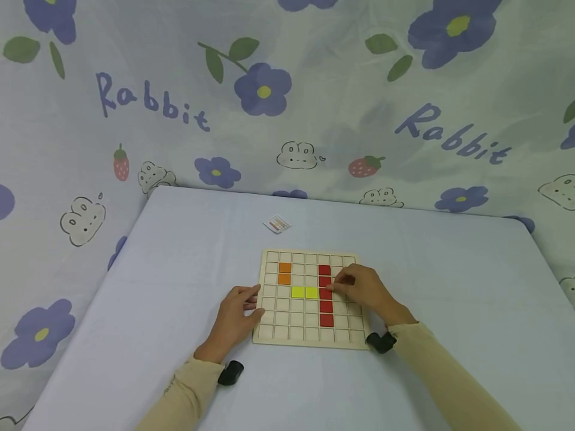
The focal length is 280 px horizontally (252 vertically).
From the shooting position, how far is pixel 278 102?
0.523 m

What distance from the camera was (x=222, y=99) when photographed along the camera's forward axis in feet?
1.738

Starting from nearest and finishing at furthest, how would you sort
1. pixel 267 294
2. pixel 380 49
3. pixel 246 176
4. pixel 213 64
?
pixel 380 49, pixel 213 64, pixel 267 294, pixel 246 176

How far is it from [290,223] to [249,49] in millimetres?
411

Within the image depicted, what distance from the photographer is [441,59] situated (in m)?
0.426

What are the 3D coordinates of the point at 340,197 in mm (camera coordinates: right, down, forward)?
(141, -55, 743)

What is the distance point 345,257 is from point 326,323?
168mm

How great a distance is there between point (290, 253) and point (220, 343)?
262mm

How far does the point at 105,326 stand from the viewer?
0.504 meters

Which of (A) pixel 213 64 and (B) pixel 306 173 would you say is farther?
(B) pixel 306 173

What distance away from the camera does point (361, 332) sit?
53.4 centimetres

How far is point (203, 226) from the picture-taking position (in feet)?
2.185

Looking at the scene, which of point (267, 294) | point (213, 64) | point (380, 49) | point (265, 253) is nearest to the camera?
point (380, 49)

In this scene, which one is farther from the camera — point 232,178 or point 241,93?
point 232,178

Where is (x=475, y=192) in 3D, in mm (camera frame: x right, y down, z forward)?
(460, -64, 685)

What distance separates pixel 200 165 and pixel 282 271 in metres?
0.355

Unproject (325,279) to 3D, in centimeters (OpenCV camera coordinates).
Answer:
(8.1, 15.2, 59.5)

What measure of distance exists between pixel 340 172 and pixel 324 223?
14.5 cm

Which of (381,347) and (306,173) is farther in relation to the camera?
(306,173)

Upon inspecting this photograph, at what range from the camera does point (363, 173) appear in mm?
654

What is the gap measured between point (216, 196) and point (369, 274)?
446 mm

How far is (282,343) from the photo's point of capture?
1.671 ft

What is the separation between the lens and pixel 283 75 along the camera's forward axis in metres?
0.483
